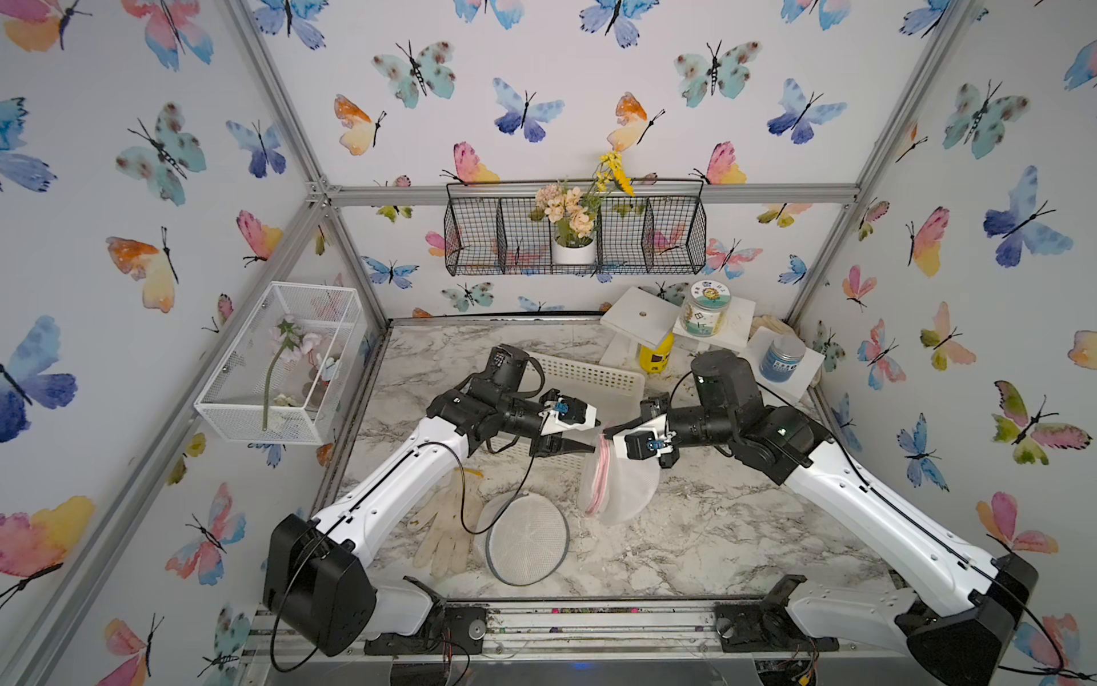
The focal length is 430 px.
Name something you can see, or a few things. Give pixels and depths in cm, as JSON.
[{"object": "white mesh laundry bag", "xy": [528, 538], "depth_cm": 80.8}, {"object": "white pot with flowers", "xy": [569, 212], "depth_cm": 82.5}, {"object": "pink artificial rose", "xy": [289, 343], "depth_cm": 76.0}, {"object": "blue granule jar", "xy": [781, 358], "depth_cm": 85.3}, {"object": "green lidded glass jar", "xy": [703, 315], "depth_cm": 84.5}]
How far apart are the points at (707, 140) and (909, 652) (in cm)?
89.4
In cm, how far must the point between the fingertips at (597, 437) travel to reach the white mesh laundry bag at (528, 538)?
26.3
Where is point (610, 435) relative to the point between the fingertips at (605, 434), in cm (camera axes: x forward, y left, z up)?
-1.6, -0.6, 0.0
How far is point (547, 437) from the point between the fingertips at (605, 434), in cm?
9.1
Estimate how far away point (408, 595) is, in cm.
59.8
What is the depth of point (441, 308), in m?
1.251
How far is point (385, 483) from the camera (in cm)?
46.7
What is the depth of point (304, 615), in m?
0.425
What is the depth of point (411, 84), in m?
0.813
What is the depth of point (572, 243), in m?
0.938
